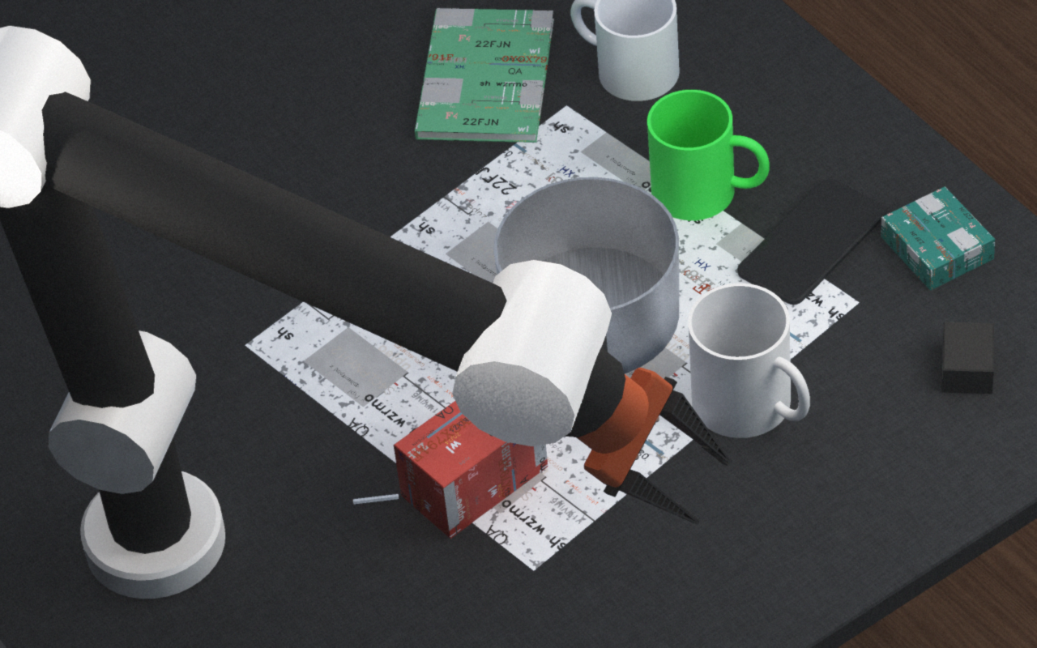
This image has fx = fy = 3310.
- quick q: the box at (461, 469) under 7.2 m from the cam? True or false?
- True
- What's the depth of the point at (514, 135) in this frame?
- Depth: 3.25 m.
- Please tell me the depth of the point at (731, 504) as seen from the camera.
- Maybe 2.93 m.
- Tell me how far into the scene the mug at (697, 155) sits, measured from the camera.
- That's 3.10 m.
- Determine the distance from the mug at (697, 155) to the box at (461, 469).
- It's about 0.42 m.
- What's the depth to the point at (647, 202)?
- It's about 3.07 m away.
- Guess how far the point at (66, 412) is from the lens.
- The point at (66, 412) sits about 2.76 m away.
